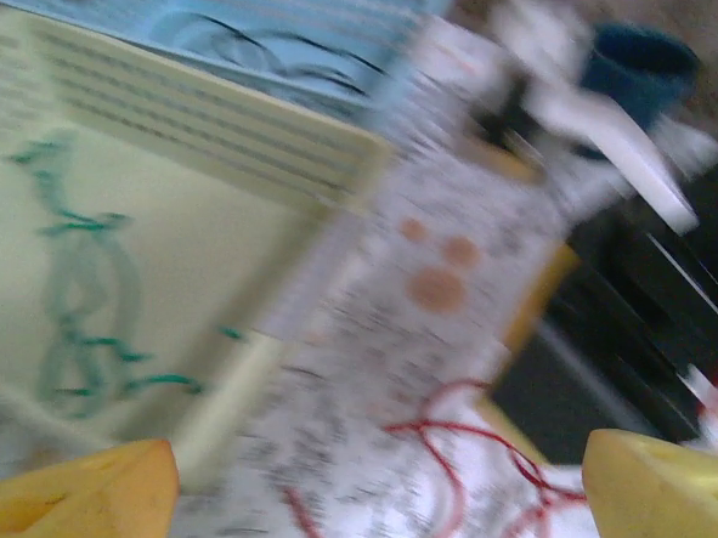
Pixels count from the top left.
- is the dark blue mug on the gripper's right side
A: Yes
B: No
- A
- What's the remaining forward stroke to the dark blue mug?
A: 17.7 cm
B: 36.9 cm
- B
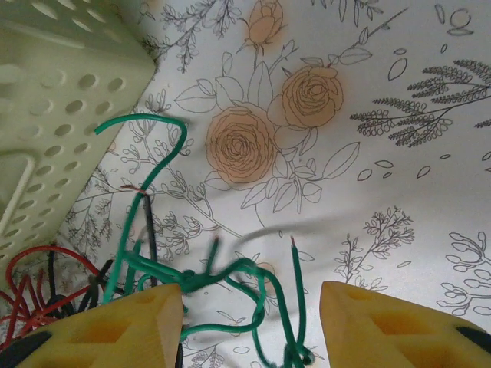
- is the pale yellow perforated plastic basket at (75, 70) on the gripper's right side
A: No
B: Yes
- A
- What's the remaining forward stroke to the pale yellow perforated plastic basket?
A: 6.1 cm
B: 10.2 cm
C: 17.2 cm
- A
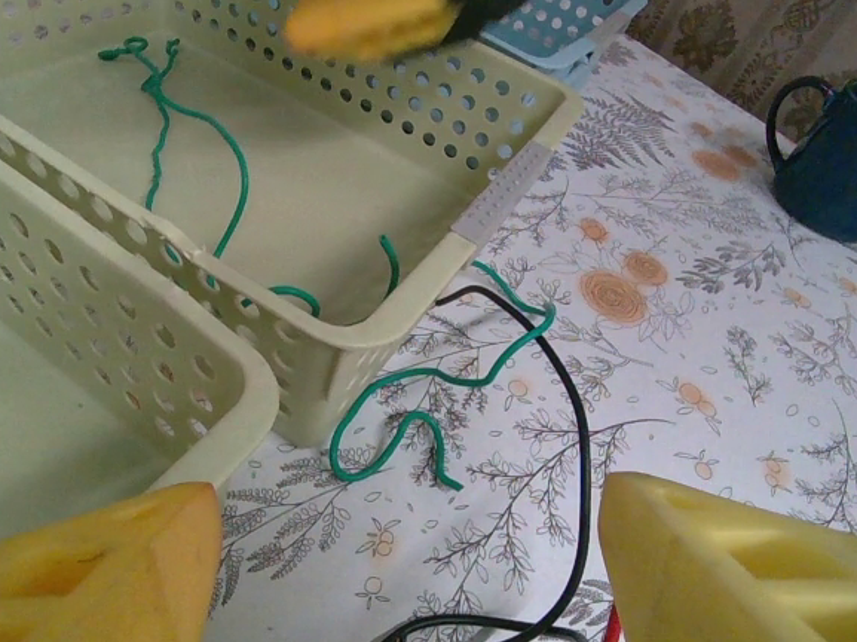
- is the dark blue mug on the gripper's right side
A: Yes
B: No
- A
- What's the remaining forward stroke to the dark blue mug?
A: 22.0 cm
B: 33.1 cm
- B
